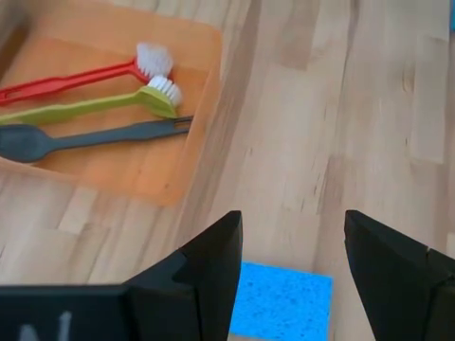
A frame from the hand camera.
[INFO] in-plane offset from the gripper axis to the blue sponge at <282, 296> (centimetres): right: 0.3 and down: 14.8
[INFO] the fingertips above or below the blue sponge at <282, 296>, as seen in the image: above
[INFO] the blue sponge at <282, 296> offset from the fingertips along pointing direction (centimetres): 12.9
